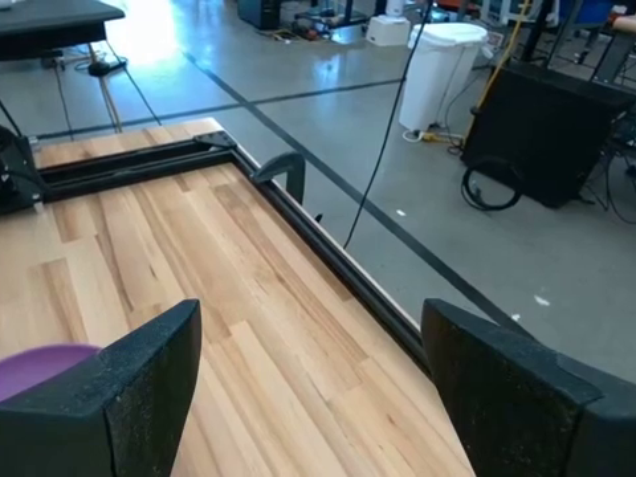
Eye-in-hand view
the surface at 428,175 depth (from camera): 8.4 feet
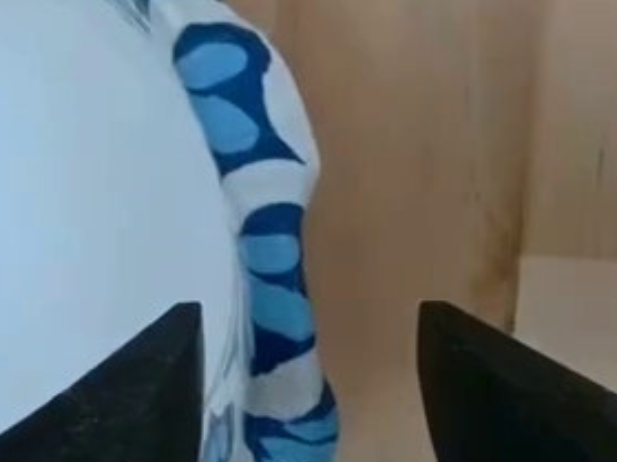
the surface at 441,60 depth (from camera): 0.4 feet
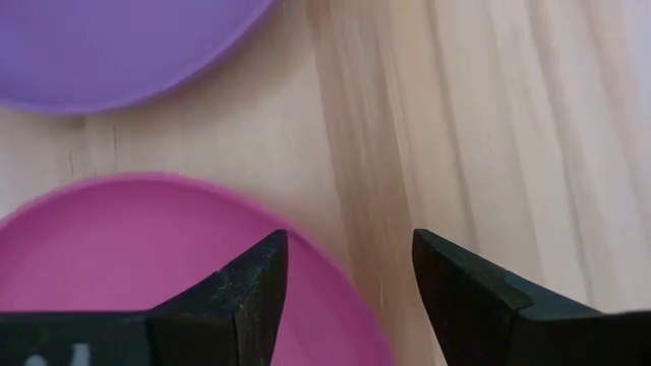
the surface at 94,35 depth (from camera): 0.5 feet
